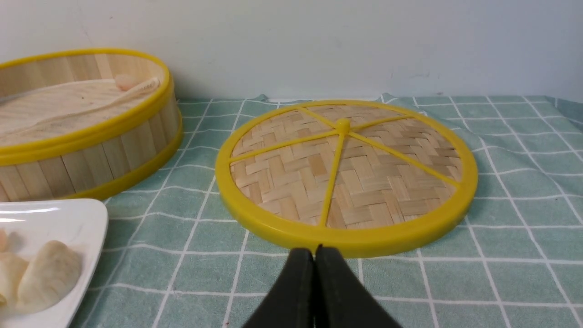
Query: Measure the spot at (282, 197) to the woven lid @ (346, 182), straight line. Say it as you would aloud.
Result: Six centimetres.
Query: Next: depth of the spot at (292, 103) minus depth of the spot at (103, 244). Say it as you would aloud.
Result: Twenty-six centimetres.
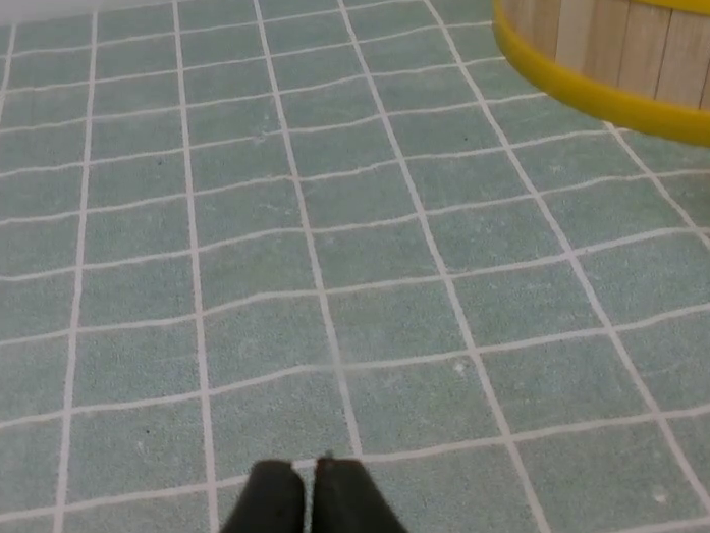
Query: Measure the basket @ (701, 54) to the spot at (311, 469), straight line. Say it as you would aloud.
Result: Twenty-three centimetres.
Query: Next: depth of the spot at (221, 109) minus depth of the spot at (499, 308). Say it as you would aloud.
Result: Twelve centimetres.
